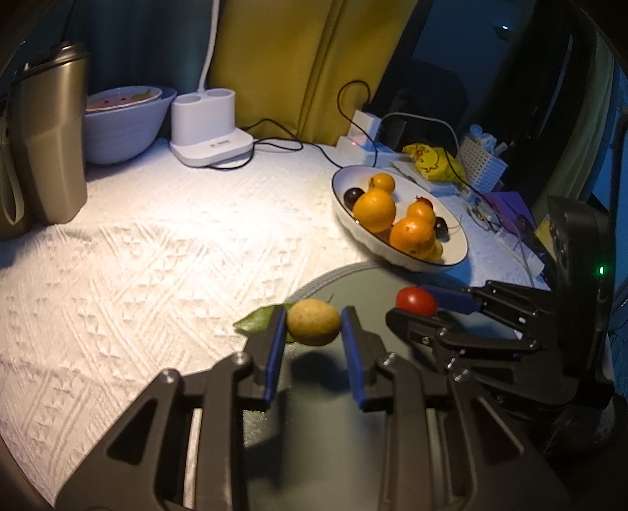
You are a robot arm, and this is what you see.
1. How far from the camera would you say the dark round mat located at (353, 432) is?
Close to 0.109 m.
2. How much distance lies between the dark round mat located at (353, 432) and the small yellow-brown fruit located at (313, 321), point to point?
Approximately 0.076 m.
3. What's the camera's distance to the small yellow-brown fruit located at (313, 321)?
The camera is 0.108 m from the small yellow-brown fruit located at (313, 321).
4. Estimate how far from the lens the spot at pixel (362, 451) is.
Close to 0.102 m.
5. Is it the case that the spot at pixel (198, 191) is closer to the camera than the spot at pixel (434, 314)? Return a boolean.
false
